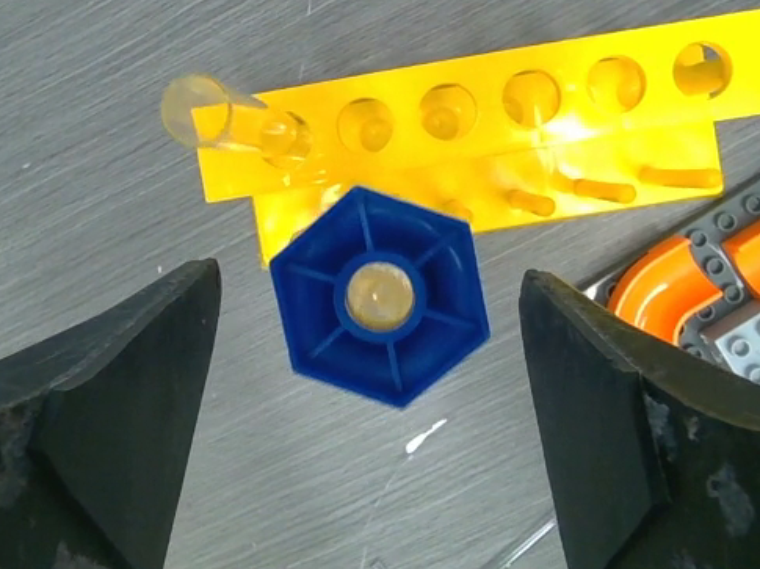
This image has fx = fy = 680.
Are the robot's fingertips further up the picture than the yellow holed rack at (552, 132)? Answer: no
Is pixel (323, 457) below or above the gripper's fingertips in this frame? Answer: below
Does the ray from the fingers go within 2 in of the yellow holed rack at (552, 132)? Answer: no
